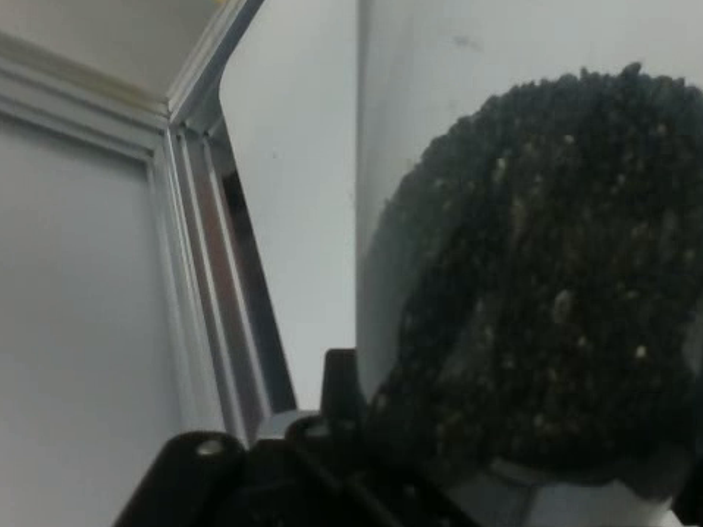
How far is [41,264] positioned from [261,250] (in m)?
0.224

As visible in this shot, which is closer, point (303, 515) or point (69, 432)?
point (303, 515)

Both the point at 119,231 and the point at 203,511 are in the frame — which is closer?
the point at 203,511

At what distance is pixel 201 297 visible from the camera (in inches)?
30.47

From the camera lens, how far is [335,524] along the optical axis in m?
0.117

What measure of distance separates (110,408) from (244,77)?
29.4cm

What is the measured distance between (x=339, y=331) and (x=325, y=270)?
49 mm

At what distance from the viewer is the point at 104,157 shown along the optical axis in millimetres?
903

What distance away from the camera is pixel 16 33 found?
3.149 feet

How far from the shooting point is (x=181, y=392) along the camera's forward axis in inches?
28.76

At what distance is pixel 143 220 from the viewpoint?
875 mm

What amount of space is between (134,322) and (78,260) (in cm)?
7.4

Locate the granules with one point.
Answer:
(578, 303)

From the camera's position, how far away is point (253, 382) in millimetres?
719

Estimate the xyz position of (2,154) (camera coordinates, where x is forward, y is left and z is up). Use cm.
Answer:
(80.8, 31.8, 9.9)

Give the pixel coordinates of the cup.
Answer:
[578, 171]

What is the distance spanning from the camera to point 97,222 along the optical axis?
2.722 feet

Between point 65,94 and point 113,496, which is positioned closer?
point 113,496

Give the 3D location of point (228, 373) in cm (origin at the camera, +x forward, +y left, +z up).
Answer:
(71.2, 9.8, -8.8)
